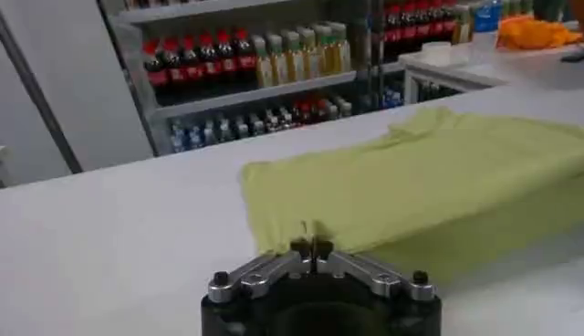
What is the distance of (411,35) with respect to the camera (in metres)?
1.375

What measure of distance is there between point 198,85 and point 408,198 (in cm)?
110.8

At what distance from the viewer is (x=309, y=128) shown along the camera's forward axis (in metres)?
0.638

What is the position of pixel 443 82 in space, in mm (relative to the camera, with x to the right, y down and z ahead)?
(523, -311, 1045)

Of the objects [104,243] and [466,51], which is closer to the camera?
[104,243]

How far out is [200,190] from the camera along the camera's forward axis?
47.6cm

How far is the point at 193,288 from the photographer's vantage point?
0.988 ft

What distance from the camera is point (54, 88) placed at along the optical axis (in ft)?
5.236

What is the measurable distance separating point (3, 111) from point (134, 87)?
3.479ft

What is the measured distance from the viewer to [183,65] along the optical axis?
119.6 centimetres

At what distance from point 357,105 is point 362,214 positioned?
1169mm

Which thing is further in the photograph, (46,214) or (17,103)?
(17,103)

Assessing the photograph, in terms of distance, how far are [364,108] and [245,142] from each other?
92.0 cm

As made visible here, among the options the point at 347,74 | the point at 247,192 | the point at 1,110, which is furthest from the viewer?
the point at 1,110

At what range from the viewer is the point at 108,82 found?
1647mm

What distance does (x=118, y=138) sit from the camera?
5.852 ft

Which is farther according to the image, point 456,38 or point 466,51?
point 456,38

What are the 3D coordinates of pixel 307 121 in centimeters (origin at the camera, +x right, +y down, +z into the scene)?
(6.6, -23.3, 140.8)

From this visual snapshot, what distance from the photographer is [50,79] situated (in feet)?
5.174

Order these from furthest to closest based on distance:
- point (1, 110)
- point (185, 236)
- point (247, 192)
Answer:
point (1, 110) → point (247, 192) → point (185, 236)

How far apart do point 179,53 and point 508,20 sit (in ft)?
4.091

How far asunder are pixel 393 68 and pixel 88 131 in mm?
1693

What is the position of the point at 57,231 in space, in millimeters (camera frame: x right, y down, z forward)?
(-336, 85, 425)
